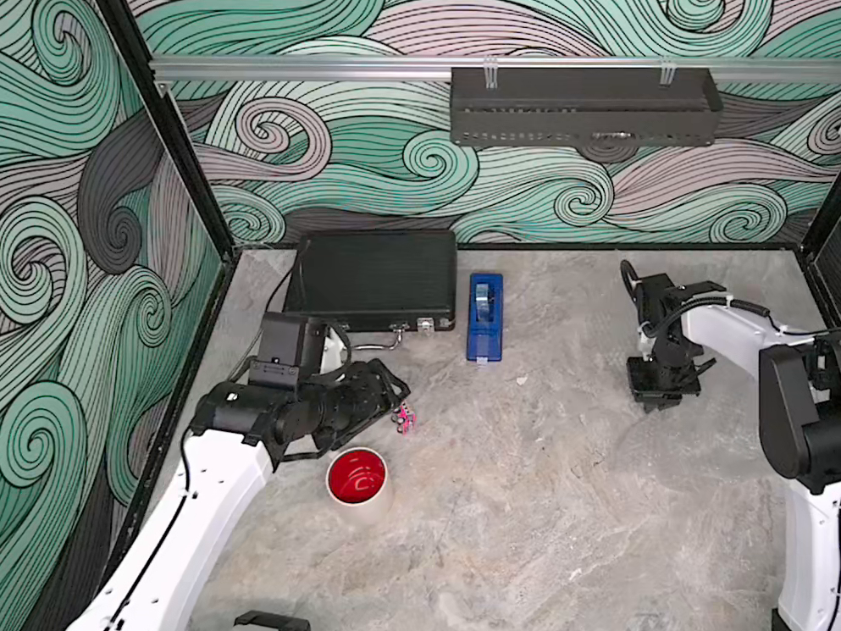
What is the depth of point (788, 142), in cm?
110.2
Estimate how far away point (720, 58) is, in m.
0.973
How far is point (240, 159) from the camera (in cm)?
113.1
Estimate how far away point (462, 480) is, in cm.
92.2
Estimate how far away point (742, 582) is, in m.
0.831
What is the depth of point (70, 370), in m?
0.830
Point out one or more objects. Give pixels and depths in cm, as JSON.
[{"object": "black carrying case", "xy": [331, 285], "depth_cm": 110.1}]
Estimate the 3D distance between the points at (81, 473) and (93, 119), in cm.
49.6
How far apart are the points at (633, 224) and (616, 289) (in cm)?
15.9
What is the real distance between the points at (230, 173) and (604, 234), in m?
0.733
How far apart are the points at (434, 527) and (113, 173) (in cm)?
70.7
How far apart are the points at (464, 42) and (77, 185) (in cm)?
59.5
